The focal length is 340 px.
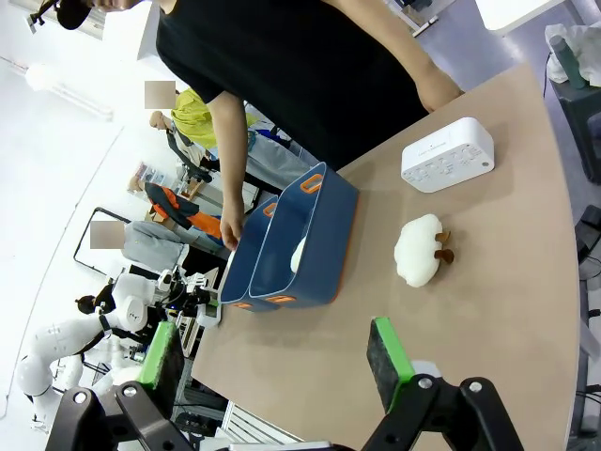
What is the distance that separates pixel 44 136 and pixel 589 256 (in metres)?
5.833

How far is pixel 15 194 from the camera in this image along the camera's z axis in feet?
11.723

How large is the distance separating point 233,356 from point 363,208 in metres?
0.543

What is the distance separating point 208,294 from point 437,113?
0.884 m

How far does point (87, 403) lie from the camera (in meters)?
0.078

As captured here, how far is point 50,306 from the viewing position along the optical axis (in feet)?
11.978

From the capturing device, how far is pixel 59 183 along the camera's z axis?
13.099 ft

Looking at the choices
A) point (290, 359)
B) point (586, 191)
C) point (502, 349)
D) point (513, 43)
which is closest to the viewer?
point (502, 349)

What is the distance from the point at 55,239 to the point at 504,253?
16.621ft

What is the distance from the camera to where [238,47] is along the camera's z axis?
2.104 feet

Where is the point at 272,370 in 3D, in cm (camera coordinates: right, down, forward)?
(-5.9, 28.7, 67.2)

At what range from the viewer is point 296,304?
67.2cm

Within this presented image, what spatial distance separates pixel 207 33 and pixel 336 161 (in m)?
0.476

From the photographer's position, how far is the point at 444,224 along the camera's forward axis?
17.78 inches

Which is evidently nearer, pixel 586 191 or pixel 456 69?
pixel 586 191

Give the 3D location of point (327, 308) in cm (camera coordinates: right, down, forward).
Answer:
(4.7, 13.8, 60.8)

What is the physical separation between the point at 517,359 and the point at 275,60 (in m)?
0.680

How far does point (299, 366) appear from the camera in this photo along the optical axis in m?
0.600

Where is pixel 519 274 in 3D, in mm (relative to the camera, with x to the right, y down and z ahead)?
(239, 46, 320)

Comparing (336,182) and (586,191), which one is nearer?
(336,182)

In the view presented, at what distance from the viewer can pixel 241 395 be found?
2.414 feet

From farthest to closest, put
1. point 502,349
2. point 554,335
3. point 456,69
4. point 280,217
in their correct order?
1. point 456,69
2. point 280,217
3. point 502,349
4. point 554,335
